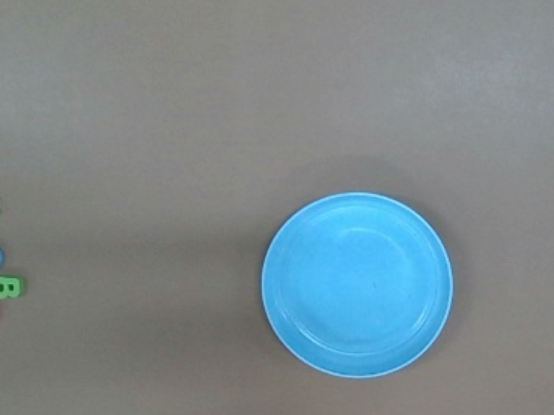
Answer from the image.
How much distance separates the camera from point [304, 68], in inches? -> about 23.7 in
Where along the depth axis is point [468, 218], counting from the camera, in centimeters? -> about 58.7 cm
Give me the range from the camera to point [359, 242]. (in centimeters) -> about 60.8 cm
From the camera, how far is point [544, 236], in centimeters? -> about 57.4 cm
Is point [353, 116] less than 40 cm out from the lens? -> no
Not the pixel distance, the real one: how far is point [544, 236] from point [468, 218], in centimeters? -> about 8.1 cm
